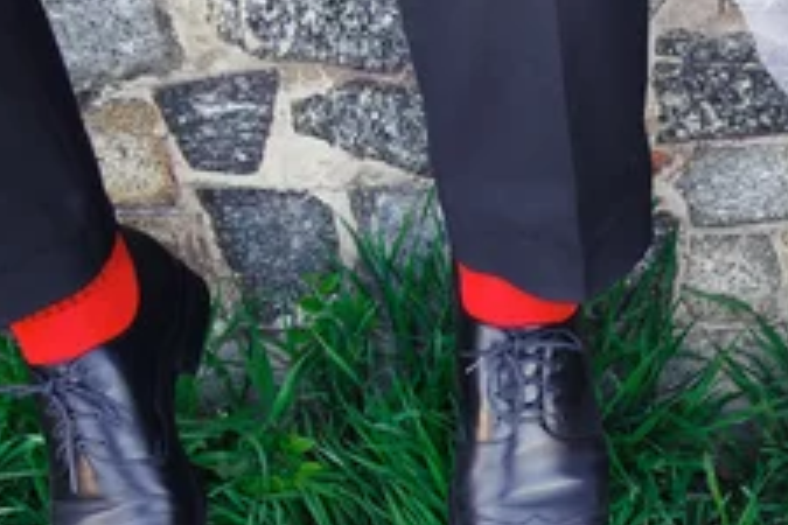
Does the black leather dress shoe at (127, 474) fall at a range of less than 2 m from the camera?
yes

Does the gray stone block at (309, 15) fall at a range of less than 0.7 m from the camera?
no

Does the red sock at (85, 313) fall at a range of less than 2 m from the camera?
yes

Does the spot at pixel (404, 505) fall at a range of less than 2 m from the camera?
yes

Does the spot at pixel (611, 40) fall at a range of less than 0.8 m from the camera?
no

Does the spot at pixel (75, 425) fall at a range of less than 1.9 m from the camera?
yes

